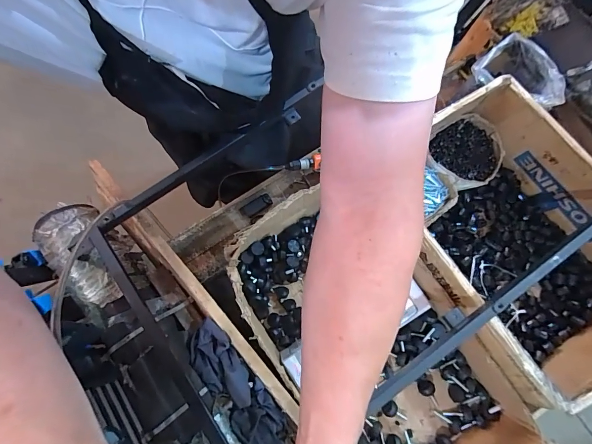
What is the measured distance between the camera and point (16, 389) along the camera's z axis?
213 millimetres

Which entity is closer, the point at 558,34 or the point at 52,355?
the point at 52,355

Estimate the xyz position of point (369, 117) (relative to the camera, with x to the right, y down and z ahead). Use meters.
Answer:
(0.051, -0.074, 0.245)

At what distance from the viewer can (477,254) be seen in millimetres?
759

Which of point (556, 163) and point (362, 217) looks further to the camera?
point (556, 163)

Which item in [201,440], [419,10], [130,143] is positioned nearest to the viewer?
[419,10]

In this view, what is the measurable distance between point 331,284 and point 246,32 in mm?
242

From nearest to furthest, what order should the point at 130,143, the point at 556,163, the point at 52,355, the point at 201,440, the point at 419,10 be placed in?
the point at 419,10 < the point at 52,355 < the point at 201,440 < the point at 556,163 < the point at 130,143

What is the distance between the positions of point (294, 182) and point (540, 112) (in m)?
0.504

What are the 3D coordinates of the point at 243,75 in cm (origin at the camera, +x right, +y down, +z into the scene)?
(-6.5, -17.7, 40.4)

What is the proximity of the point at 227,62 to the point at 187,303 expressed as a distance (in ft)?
1.355

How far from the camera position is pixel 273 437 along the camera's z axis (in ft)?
1.760

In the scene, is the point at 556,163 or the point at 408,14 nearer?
the point at 408,14

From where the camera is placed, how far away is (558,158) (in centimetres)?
70.5

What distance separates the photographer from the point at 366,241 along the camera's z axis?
29.0 cm

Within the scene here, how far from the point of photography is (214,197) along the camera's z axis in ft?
3.479

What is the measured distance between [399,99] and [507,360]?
1.807ft

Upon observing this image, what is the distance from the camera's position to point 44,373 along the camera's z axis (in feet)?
0.766

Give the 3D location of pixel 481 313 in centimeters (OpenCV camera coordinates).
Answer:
(28.5, 14.2, 55.1)

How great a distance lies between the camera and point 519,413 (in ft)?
2.015

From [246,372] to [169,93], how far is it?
16.95 inches

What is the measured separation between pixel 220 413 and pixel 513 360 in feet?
1.590

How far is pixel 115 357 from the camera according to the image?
1.729 ft
